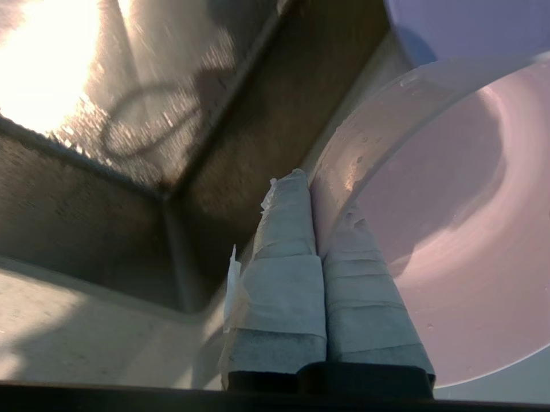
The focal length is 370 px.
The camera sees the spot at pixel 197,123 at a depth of 0.436 m.
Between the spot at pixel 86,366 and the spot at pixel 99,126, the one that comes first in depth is the spot at pixel 86,366.
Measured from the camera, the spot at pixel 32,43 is 0.361 m away.
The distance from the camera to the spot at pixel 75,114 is 0.391 m.
